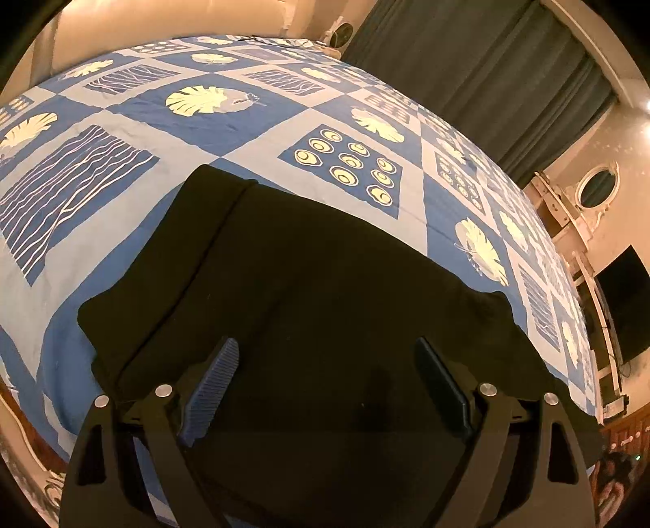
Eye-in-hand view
Compute the depth of the bedspread at pixel x=203, y=134 in camera coordinates.
Answer:
214 mm
Given the point at x=423, y=349 and the point at x=332, y=260, return the one farther from the camera.
Answer:
The point at x=332, y=260
Say which is nearer to the lens: the point at x=176, y=323 or the point at x=312, y=150.
Answer:
The point at x=176, y=323
